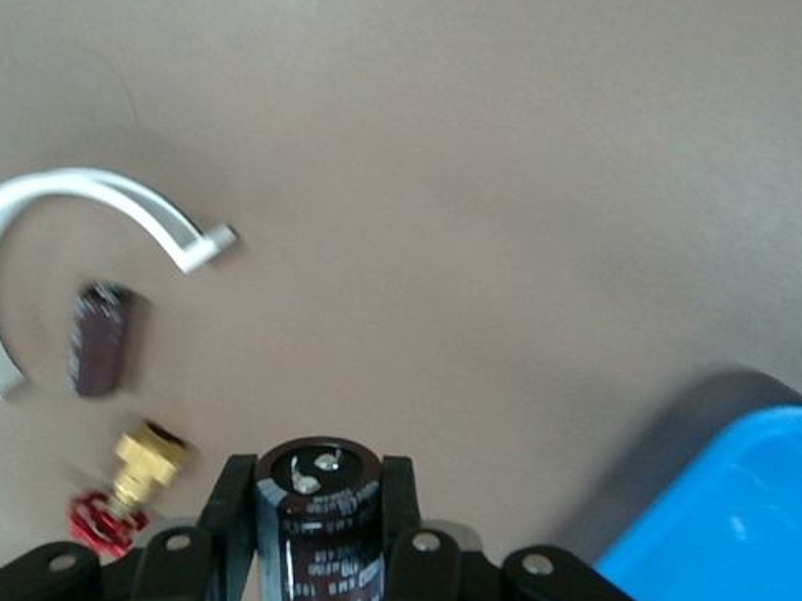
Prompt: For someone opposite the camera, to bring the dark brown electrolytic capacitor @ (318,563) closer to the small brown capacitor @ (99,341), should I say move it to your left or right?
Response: Right

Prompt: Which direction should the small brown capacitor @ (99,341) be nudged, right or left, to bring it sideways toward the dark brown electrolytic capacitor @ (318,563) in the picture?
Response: Right

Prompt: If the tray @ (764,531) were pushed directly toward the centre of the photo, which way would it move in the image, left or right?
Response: Left

